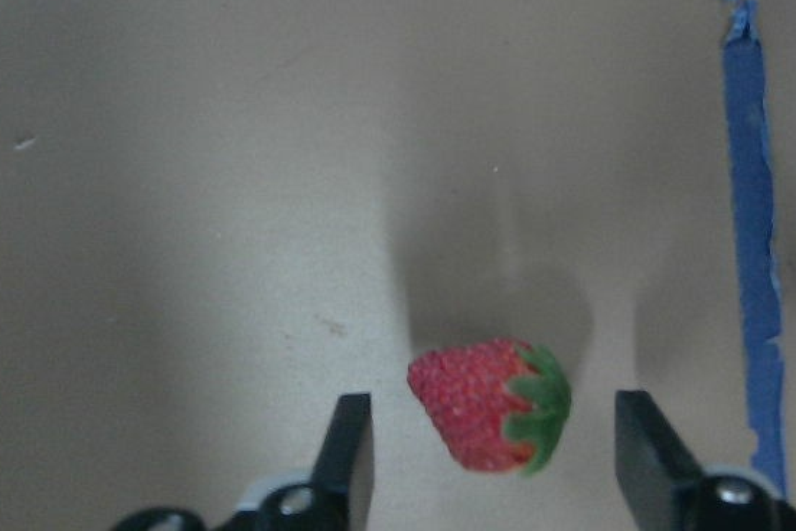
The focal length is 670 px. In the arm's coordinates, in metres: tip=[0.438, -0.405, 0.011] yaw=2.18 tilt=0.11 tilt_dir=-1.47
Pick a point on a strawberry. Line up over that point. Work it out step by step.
Strawberry: pixel (495, 397)
Going straight down, the gripper lands at: (492, 428)
Offset right in the image ≈ 0.001 m
Offset up in the image ≈ 0.008 m
Image right, in the arm's axes = (cos(yaw), sin(yaw)) = (cos(2.18), sin(2.18)) = (-0.572, 0.820)
Image up, in the arm's axes = (-sin(yaw), cos(yaw)) = (-0.820, -0.572)
Move = offset right × image right + offset up × image up = 0.001 × (-0.572, 0.820) + 0.008 × (-0.820, -0.572) = (-0.007, -0.004) m
Goal = tip + move = (0.438, -0.405) + (-0.007, -0.004) = (0.431, -0.409) m
Length of the move = √((-0.007)² + (-0.004)²) = 0.008 m
Already lined up (within 0.02 m)? 0.008 < 0.02, so yes
